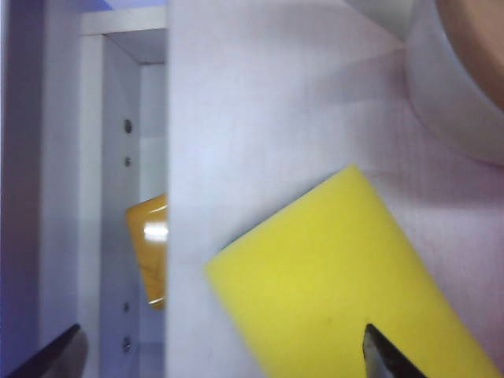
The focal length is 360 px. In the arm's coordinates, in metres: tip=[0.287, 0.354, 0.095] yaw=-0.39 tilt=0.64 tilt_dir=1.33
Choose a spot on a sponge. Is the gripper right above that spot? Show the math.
Sponge: pixel (329, 268)
Spot straight below the gripper: (243, 299)
Offset right in the picture ≈ 0.030 m
Offset up in the picture ≈ 0.011 m
Picture right, in the arm's axes = (cos(yaw), sin(yaw)) = (cos(-0.39), sin(-0.39)) = (0.925, -0.380)
Picture up, in the arm's axes = (-sin(yaw), cos(yaw)) = (0.380, 0.925)
Move = offset right × picture right + offset up × picture up = 0.030 × (0.925, -0.380) + 0.011 × (0.380, 0.925) = (0.032, -0.001) m
New position = tip + move = (0.287, 0.354) + (0.032, -0.001) = (0.319, 0.353) m
Distance to move = √(0.032² + (-0.001)²) = 0.032 m
Lined up (within 0.02 m)? 0.032 ≥ 0.02, so no
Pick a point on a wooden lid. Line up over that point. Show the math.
Wooden lid: pixel (473, 23)
Spot straight below the gripper: (243, 299)
Offset right in the picture ≈ 0.056 m
Offset up in the picture ≈ 0.071 m
Picture right, in the arm's axes = (cos(yaw), sin(yaw)) = (cos(-0.39), sin(-0.39)) = (0.925, -0.380)
Picture up, in the arm's axes = (-sin(yaw), cos(yaw)) = (0.380, 0.925)
Move = offset right × picture right + offset up × picture up = 0.056 × (0.925, -0.380) + 0.071 × (0.380, 0.925) = (0.079, 0.044) m
New position = tip + move = (0.287, 0.354) + (0.079, 0.044) = (0.366, 0.398) m
Distance to move = √(0.079² + 0.044²) = 0.090 m
Already lined up (within 0.02 m)? 0.090 ≥ 0.02, so no
